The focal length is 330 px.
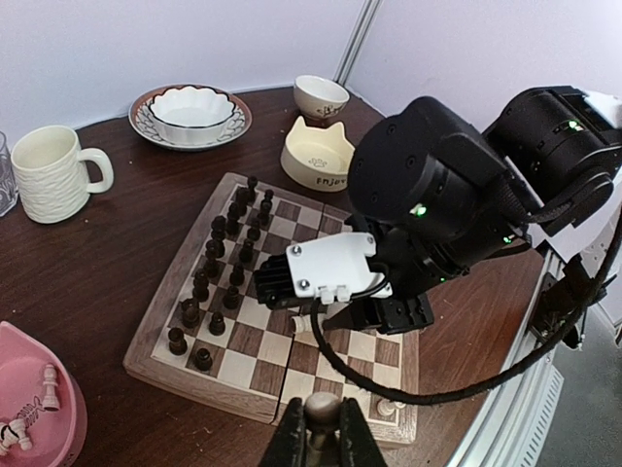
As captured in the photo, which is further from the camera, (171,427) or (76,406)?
(171,427)

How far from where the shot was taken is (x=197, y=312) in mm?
273

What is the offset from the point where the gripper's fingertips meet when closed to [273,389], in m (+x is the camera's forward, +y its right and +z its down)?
(0.179, -0.042, 0.079)

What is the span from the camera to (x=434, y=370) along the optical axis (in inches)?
14.38

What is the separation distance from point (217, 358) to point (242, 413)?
5.5 centimetres

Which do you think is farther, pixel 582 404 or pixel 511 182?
pixel 582 404

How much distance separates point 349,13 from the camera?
0.701 metres

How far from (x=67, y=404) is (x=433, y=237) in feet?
1.047

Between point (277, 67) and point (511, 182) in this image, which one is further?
point (277, 67)

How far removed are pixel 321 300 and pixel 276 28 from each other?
64.3 cm

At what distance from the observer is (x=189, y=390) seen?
0.247m

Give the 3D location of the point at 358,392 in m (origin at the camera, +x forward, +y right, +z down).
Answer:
(0.295, 0.038, 0.145)

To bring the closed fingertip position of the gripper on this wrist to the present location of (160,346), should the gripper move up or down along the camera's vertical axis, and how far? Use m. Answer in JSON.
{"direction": "down", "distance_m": 0.041}

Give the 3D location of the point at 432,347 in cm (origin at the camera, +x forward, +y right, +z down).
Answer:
(38.5, 14.4, 13.3)

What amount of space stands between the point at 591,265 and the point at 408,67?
63.2cm

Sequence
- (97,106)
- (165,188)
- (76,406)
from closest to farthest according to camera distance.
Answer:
(76,406) < (165,188) < (97,106)

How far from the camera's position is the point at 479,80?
2.078 ft

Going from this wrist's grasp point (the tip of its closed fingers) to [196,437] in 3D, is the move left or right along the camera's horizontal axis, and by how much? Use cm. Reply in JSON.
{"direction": "left", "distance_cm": 11.1}

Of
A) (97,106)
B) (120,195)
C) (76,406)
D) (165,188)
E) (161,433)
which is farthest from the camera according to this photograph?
(97,106)

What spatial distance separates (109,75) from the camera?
1.397 feet

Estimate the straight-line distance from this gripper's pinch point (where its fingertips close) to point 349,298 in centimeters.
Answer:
12.3

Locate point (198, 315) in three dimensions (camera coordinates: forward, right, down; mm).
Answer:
(280, -110, 66)

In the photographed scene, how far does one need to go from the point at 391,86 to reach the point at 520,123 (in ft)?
2.380

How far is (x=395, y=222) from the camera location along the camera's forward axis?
0.155m

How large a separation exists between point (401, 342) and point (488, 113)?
0.596 meters

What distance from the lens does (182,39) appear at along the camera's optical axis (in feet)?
1.568

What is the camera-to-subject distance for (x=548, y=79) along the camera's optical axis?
520 millimetres
